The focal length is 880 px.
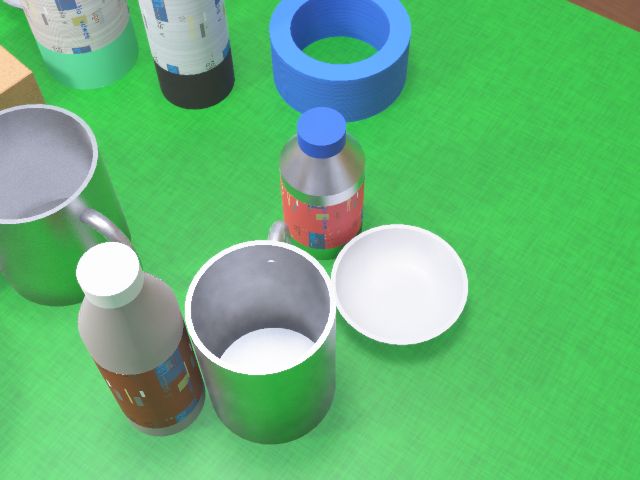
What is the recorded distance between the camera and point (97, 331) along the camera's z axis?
0.444 metres

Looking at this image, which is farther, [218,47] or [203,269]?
[218,47]

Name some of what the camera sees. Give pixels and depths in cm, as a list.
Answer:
- mug (41, 183): 62.0 cm

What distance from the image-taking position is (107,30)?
66.2 cm

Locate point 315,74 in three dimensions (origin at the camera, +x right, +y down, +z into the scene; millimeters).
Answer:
(-3, -121, 642)

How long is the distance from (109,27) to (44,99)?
0.277ft

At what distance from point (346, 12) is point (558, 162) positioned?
20.6 cm

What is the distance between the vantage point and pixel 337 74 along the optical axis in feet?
2.107

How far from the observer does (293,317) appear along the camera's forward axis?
0.565m

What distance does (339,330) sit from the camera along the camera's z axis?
587 millimetres

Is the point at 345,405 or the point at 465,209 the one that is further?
the point at 465,209

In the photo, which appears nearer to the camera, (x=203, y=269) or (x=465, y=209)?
(x=203, y=269)

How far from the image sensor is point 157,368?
0.470 metres

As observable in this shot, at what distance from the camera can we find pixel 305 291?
52.4cm

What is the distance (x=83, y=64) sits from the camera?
677 millimetres

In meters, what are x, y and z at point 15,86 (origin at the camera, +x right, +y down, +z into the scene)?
(-0.227, -0.114, 0.655)

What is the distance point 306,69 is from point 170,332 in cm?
26.3

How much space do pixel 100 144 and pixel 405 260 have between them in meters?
0.251
